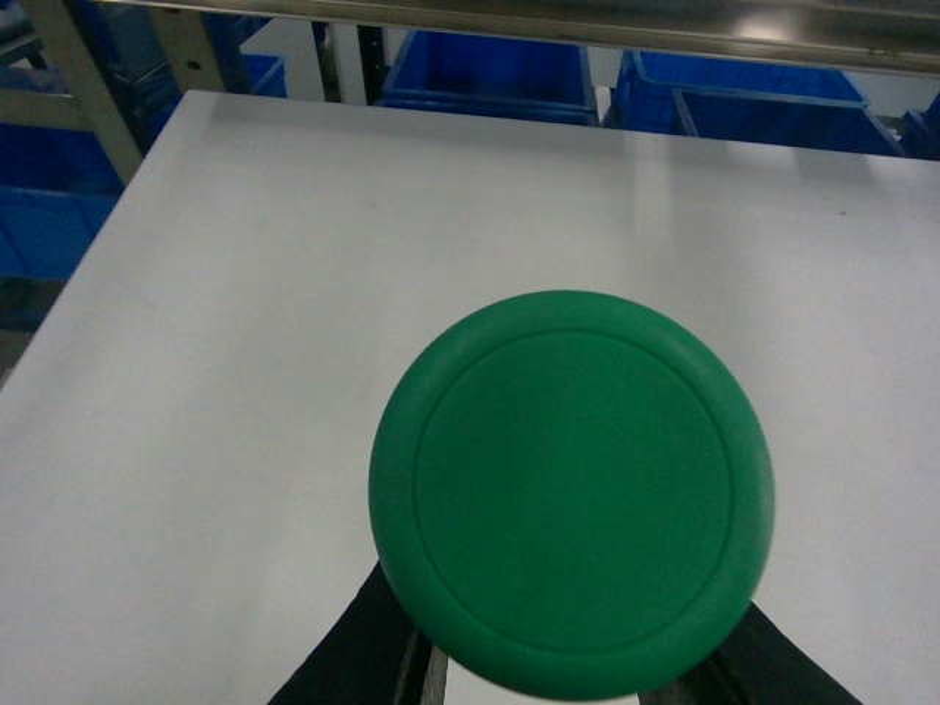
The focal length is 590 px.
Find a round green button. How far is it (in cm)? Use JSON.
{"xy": [569, 492], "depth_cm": 6.2}
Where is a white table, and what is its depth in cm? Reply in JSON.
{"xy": [219, 366], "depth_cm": 31.4}
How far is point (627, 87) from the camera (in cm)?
111.8
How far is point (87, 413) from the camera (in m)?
0.294
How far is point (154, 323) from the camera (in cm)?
32.8
